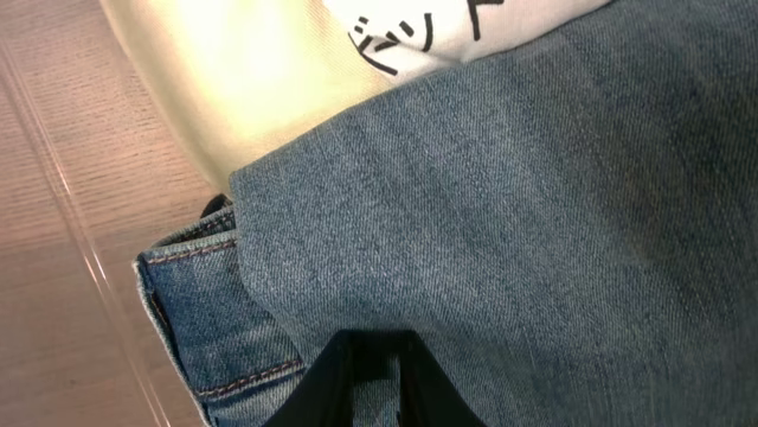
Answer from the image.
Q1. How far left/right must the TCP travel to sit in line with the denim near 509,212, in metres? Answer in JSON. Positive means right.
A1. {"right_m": 0.032}

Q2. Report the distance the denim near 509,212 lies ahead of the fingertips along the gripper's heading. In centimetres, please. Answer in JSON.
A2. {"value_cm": 1.2}

